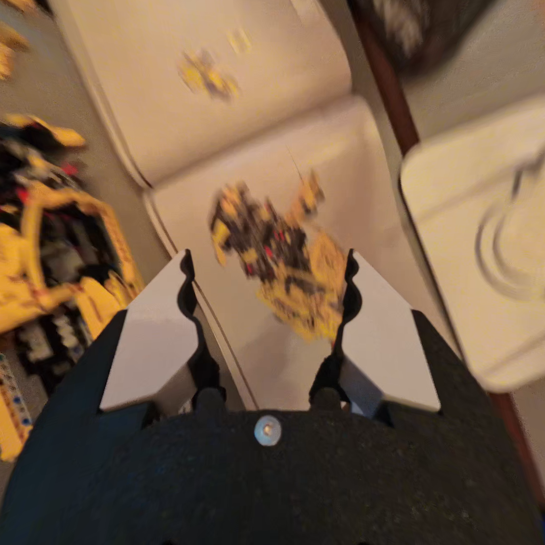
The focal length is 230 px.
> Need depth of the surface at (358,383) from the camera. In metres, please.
around 0.066 m
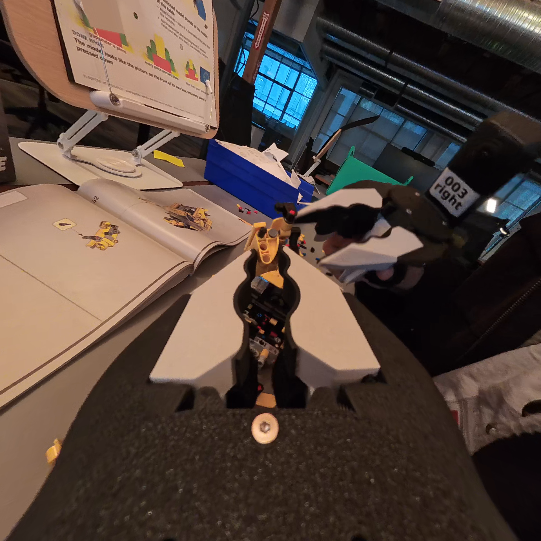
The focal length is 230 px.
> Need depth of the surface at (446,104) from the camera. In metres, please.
around 4.547 m
